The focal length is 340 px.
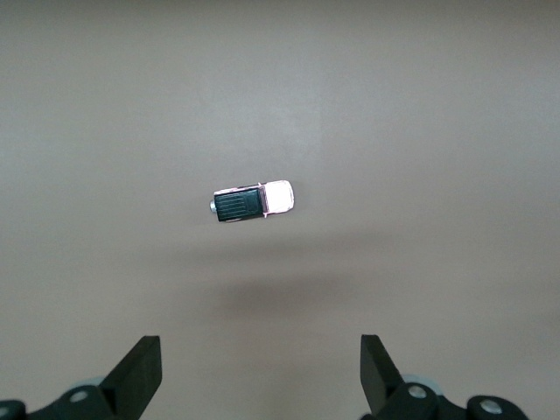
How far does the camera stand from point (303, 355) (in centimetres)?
60.5

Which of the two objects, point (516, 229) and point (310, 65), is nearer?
point (310, 65)

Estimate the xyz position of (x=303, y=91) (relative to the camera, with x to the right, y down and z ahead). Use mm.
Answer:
(33, -198, 547)

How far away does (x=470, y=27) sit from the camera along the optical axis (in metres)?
0.538

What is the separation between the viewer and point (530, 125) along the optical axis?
1.835 ft

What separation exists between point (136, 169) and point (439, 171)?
50.5 cm

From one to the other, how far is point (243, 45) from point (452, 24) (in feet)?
1.102

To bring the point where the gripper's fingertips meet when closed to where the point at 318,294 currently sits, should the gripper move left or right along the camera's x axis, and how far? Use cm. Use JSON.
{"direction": "right", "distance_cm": 7.3}

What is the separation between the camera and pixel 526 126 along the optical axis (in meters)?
0.559

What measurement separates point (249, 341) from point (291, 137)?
1.187 feet

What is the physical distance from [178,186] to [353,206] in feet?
0.972

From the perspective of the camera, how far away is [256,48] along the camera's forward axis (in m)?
0.537

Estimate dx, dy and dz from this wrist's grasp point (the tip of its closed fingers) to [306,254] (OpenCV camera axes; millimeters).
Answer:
(51, 7, 418)

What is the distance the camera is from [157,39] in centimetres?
53.3

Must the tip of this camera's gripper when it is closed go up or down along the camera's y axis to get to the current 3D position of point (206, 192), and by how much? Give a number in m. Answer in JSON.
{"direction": "up", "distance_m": 0.097}

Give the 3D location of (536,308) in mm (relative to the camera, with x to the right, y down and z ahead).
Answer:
(454, 169, 600)

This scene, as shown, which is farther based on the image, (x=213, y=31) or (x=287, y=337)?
(x=287, y=337)

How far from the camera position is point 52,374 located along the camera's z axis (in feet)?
1.977

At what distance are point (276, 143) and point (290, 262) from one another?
0.664ft

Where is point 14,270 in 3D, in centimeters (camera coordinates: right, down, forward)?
(-46.1, 9.8, 57.8)

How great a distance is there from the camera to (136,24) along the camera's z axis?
52.9cm

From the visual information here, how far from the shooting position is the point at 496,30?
1.769 ft

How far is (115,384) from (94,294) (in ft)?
1.797

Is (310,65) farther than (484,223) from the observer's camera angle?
No

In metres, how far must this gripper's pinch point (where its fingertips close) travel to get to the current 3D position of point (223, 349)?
0.482
